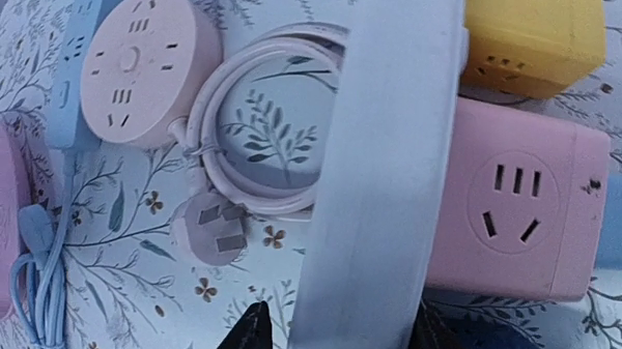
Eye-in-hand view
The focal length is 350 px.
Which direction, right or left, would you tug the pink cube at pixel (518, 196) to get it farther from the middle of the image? right
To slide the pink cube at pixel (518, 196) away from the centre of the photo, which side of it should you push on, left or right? left
